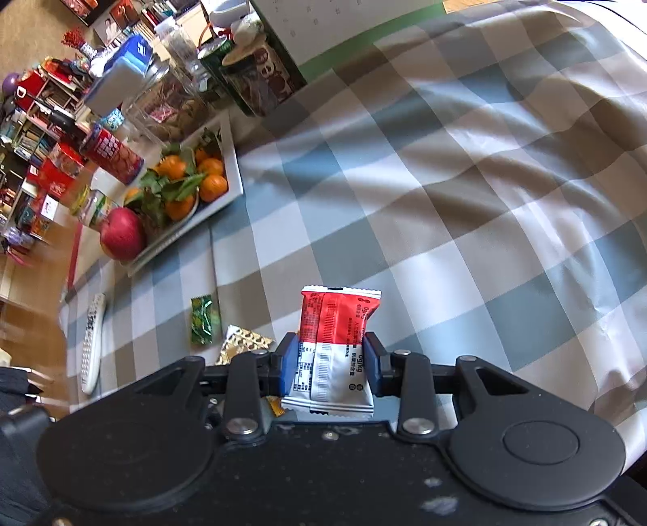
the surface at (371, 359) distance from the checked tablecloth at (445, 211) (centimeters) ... 20.1
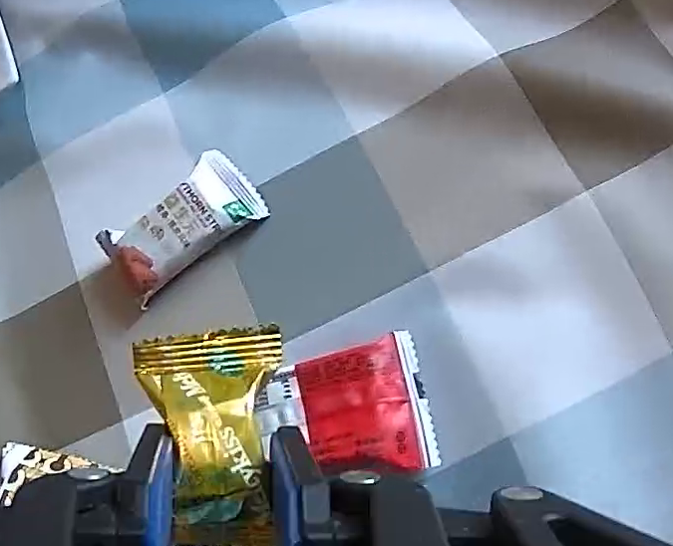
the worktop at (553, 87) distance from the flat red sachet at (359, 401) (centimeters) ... 13.6
